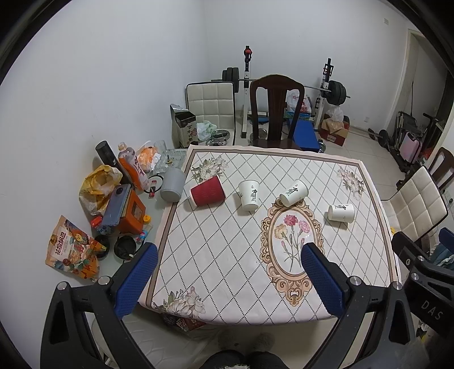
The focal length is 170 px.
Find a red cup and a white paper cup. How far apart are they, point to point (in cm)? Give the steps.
Red cup: at (207, 192), depth ≈ 57.0 cm
White paper cup: at (338, 213), depth ≈ 51.2 cm
Gap in the image plane ≈ 45.2 cm
Depth gap = 57.0 − 51.2 = 5.8 cm
Distance = √(gap in the image plane² + depth gap²) = √(45.2² + 5.8²) = 45.6 cm
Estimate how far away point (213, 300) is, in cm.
41.9
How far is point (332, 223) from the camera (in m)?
0.543
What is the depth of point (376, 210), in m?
0.554
